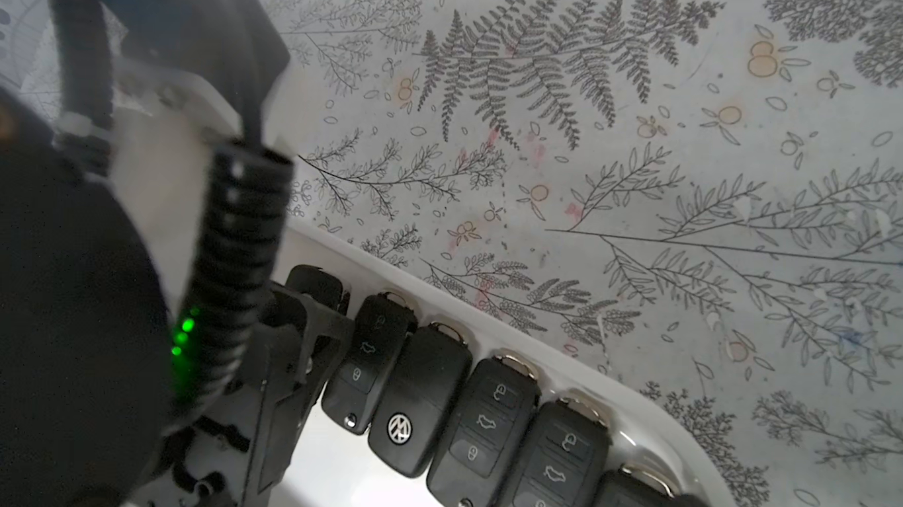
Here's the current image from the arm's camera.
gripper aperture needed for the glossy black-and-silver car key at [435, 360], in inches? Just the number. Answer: 1.3
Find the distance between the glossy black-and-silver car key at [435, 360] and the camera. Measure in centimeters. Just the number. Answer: 21.2
